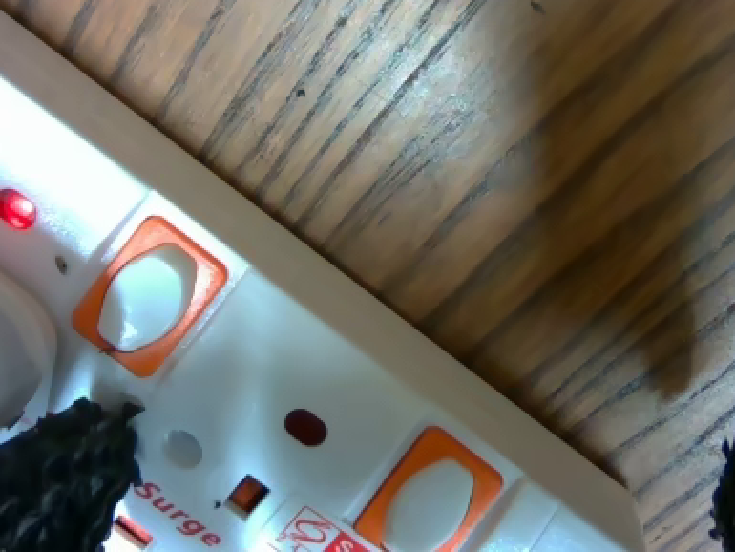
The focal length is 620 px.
Q1. Along the tool's pointing axis, how far past the tip is the white plastic power strip seen at x=4, y=123?
A1. 18 mm.

Q2. Would the gripper still be short of the white plug block seen at x=147, y=295 after advancing 20 mm in the direction it points? (yes/no)
A2. No.

Q3. in gripper-cam coordinates, is the white plastic power strip seen at x=4, y=123 an up move or a down move?
A3. Up.

